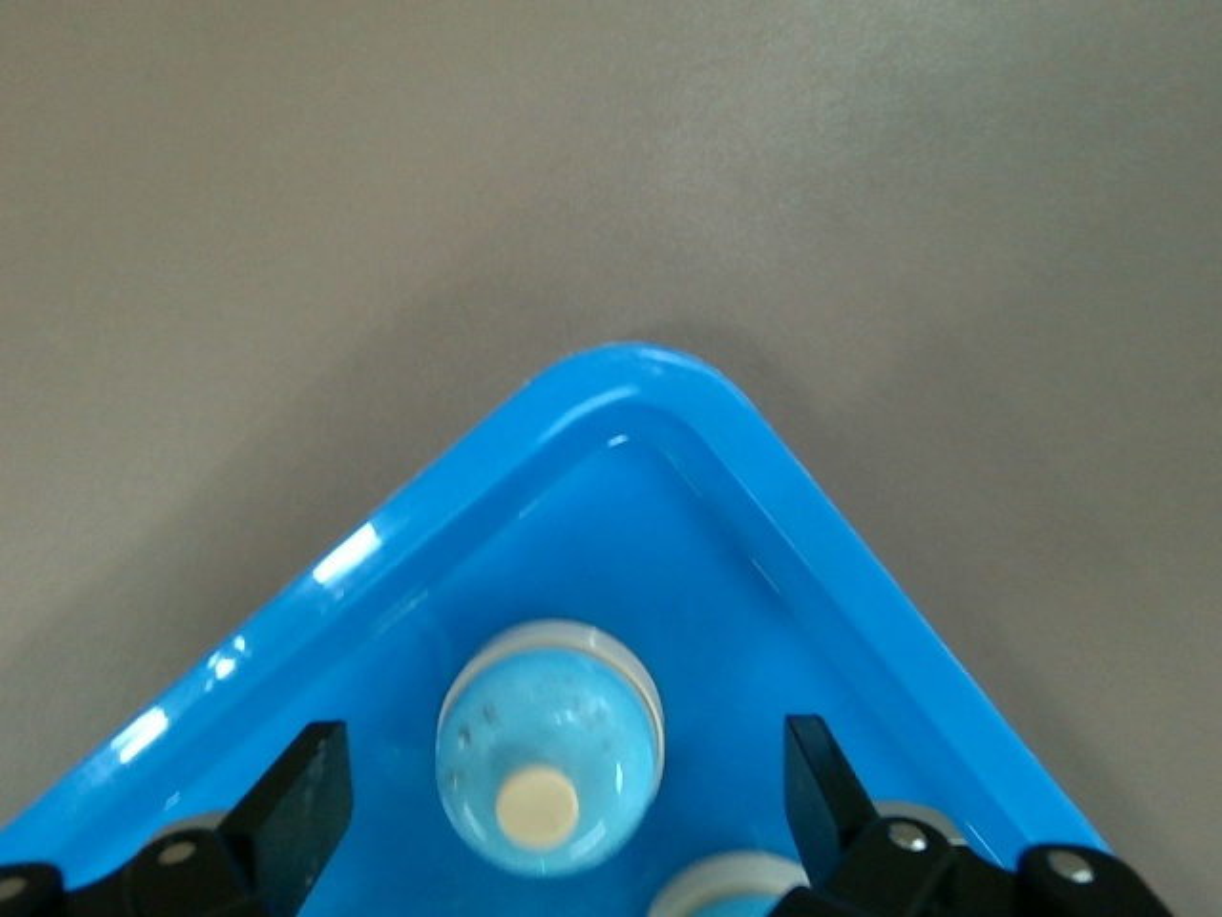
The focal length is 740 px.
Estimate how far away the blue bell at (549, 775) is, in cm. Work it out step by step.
Physical size ≈ 6.3 cm
Opposite edges: (549, 621), (549, 875)
Size in the image = 875 - 621 = 254 px
Depth = focal length · physical size / size in the image = 740 · 6.3 / 254 = 18.4 cm
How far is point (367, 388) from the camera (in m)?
0.211
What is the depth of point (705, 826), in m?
0.218
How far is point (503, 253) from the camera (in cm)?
20.6
